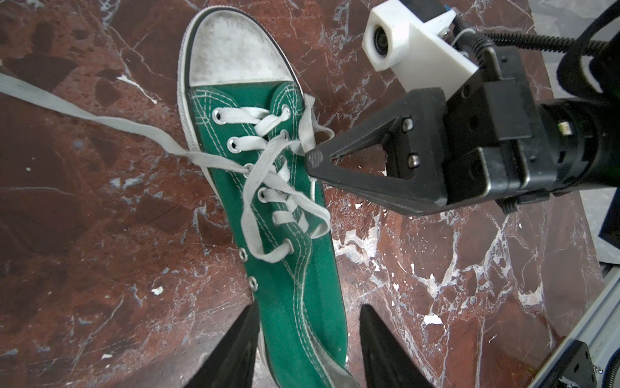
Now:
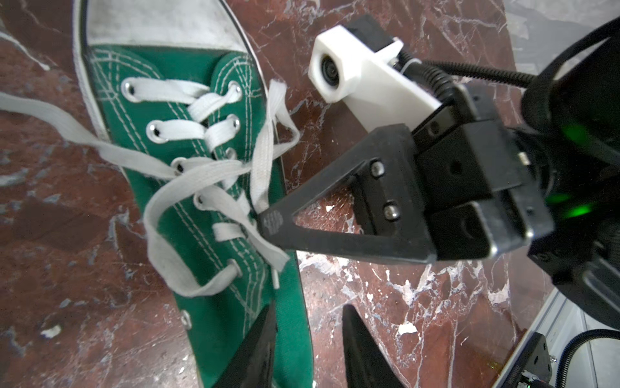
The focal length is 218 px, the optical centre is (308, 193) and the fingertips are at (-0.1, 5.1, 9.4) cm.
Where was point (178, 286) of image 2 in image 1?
[254, 252]
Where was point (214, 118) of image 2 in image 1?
[272, 133]
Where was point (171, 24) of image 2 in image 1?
[244, 67]
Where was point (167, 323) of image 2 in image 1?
[232, 292]
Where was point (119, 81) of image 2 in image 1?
[211, 110]
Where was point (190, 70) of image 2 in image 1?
[255, 99]
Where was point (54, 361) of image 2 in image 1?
[159, 312]
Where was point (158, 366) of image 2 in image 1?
[226, 326]
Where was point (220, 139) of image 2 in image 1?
[276, 149]
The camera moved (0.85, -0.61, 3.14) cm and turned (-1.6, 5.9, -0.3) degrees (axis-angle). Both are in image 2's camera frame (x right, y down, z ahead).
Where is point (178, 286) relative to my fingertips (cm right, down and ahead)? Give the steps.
Match in image 1: (254, 252)
Lens distortion: small
Corrected for the turn = (254, 252) rotated by (1.6, -5.9, 0.3) degrees = (230, 247)
Shift in x = 230 - 178 = 52 px
Pixels from centre = 230 - 308 = -78 px
Depth = (focal length × move right - pixels from centre × move ahead) / shift = (218 × 0.85 - (-78) × 3.14) / 52 = (185.3 - (-244.92)) / 52 = 430.22 / 52 = 8.3 cm
Right of the camera ≈ -5.0 cm
Down from the camera ≈ 3.3 cm
Offset = (right, down, depth) - fingertips = (-5.0, 3.3, 8.3) - (-0.1, 5.1, 9.4) = (-4.9, -1.8, -1.1) cm
Would the fingertips close on that exact spot? no
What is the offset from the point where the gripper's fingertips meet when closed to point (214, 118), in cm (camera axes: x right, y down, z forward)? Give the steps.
Match in image 1: (272, 133)
Lens distortion: small
Corrected for the turn = (272, 133) rotated by (1.6, -5.9, 0.3) degrees = (248, 125)
Shift in x = 248 - 214 = 34 px
Pixels from centre = 248 - 308 = -60 px
Depth = (focal length × move right - pixels from centre × move ahead) / shift = (218 × 0.85 - (-60) × 3.14) / 34 = (185.3 - (-188.4)) / 34 = 373.7 / 34 = 11.0 cm
Right of the camera ≈ -4.8 cm
Down from the camera ≈ -3.5 cm
Offset = (right, down, depth) - fingertips = (-4.8, -3.5, 11.0) - (-0.1, 5.1, 9.4) = (-4.7, -8.6, 1.6) cm
Would the fingertips close on that exact spot? no
